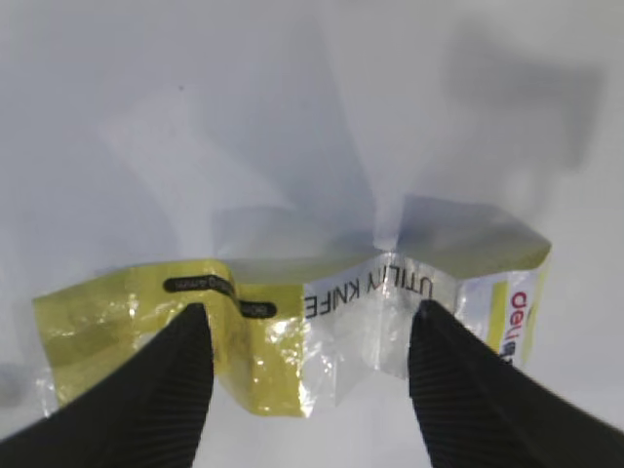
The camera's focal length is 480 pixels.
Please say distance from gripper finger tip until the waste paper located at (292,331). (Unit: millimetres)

6 millimetres

